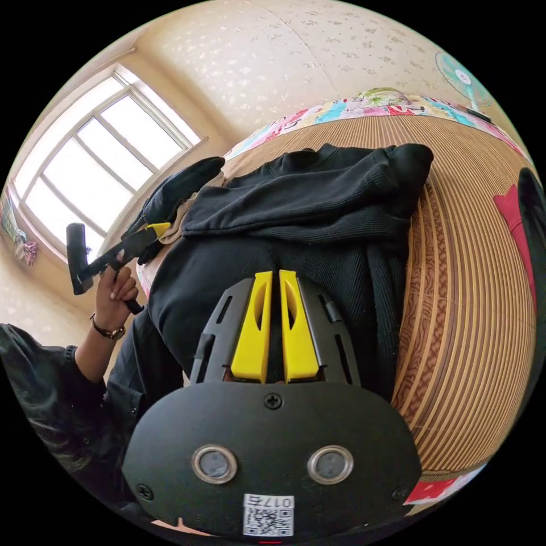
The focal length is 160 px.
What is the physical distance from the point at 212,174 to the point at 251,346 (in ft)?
2.176

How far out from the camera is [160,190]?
1.178 feet

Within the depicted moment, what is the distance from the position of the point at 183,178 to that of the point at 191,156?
1289mm

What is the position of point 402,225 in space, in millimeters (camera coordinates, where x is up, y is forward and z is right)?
(47, 113, 118)

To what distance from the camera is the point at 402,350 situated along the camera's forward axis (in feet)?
0.298

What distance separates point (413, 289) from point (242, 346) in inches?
5.51

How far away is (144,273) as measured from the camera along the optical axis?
54.1 centimetres

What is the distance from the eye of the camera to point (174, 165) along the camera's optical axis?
44.67 inches

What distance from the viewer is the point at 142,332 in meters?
0.333

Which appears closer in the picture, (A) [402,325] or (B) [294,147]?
(A) [402,325]

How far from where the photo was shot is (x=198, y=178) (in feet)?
1.488

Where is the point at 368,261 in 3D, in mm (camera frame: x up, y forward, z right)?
(13, 119, 79)

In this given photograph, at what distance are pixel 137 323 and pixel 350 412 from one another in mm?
533

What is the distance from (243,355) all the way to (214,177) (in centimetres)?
67.4

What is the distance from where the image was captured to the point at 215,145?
1258mm

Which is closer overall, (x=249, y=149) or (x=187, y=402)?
(x=187, y=402)

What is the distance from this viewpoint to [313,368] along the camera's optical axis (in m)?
0.061

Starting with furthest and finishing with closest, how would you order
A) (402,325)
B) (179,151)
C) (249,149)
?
(179,151), (249,149), (402,325)

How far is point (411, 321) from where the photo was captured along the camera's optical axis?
9.6 centimetres

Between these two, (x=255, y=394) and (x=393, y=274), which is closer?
(x=255, y=394)

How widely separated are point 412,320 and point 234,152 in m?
1.283

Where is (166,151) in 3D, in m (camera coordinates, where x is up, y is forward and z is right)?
(1.314, 1.124, -1.123)

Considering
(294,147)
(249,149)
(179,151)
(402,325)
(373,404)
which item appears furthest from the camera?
(179,151)
